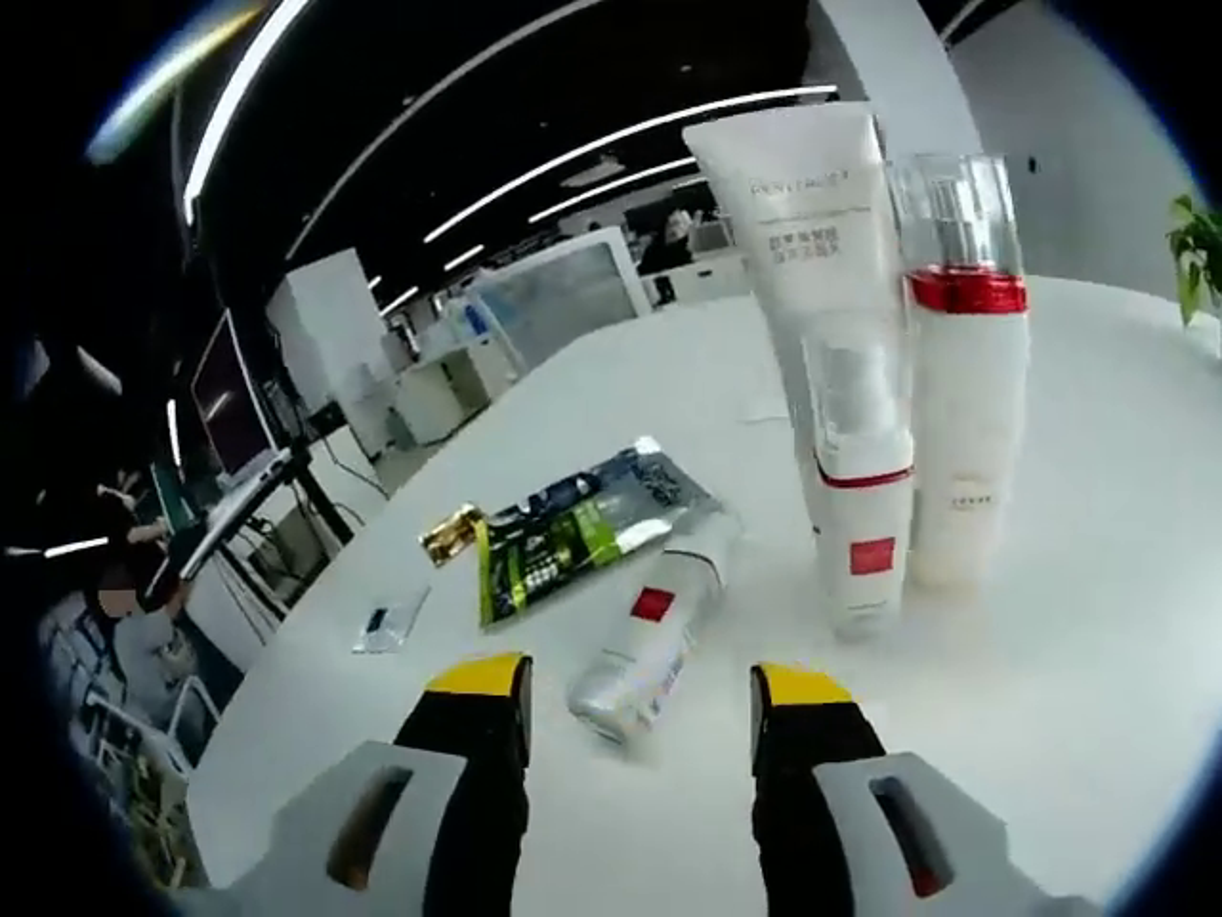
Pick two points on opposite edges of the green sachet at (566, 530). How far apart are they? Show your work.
True span ~ 15.9 cm
Endpoints: (477, 574), (685, 474)
Apparent span = sqrt((685 - 477)**2 + (574 - 474)**2) = 231 px
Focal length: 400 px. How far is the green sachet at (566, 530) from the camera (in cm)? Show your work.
Distance = focal length * true span / apparent span = 400 * 15.9 / 231 = 27.5 cm
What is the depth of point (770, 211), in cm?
9.2
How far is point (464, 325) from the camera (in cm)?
263.1
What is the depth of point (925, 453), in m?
0.110
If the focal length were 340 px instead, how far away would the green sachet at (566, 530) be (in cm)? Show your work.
Distance = focal length * true span / apparent span = 340 * 15.9 / 231 = 23.4 cm
